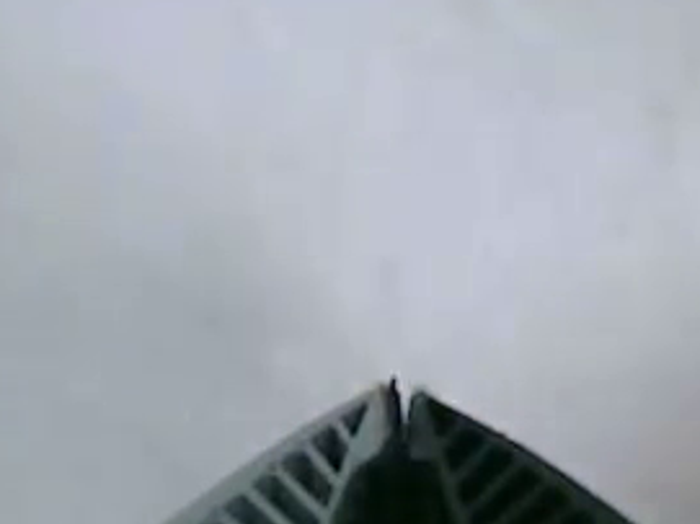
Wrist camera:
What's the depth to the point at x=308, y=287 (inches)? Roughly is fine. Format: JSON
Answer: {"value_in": 6}
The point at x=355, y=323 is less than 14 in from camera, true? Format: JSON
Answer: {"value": true}
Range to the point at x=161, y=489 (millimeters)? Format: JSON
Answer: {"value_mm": 157}
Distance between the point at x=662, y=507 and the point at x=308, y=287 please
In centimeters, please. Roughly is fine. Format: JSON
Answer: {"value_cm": 5}
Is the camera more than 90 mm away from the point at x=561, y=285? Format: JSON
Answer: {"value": true}
